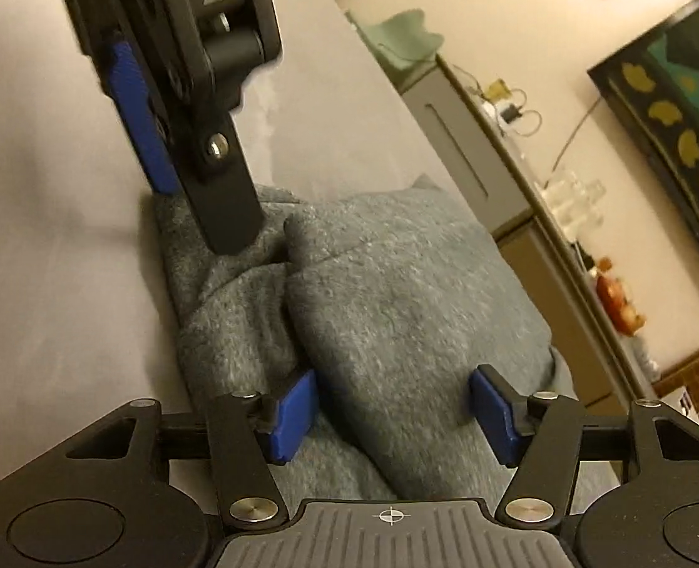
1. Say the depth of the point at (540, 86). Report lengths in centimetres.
152.3 centimetres.
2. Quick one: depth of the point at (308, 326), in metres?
Depth: 0.134 metres.
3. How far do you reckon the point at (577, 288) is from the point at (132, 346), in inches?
Just about 50.9 inches.
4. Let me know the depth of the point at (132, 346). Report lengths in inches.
Its depth is about 5.4 inches.
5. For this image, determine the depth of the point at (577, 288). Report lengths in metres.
It's 1.213 metres away.
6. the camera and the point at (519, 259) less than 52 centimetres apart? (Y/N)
N
